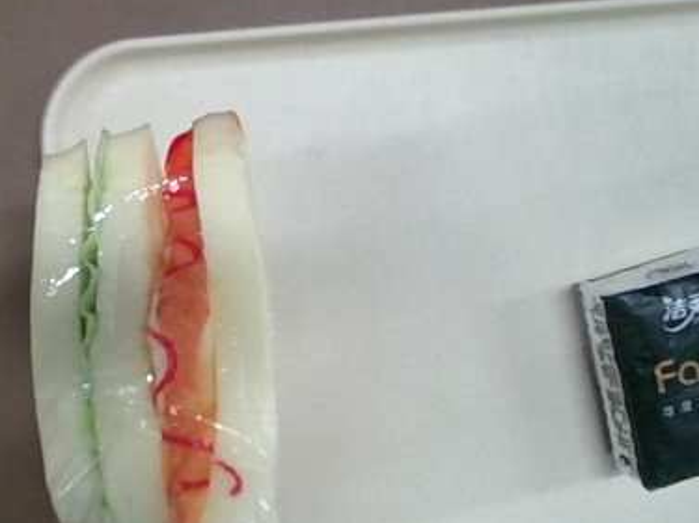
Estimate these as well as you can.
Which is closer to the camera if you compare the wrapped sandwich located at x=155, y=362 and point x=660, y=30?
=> The wrapped sandwich located at x=155, y=362
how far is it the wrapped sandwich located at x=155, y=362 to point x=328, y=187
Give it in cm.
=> 15.4 cm
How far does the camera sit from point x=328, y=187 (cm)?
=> 25.8 cm
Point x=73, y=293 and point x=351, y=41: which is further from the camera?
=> Point x=351, y=41
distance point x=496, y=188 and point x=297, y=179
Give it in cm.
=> 7.2 cm
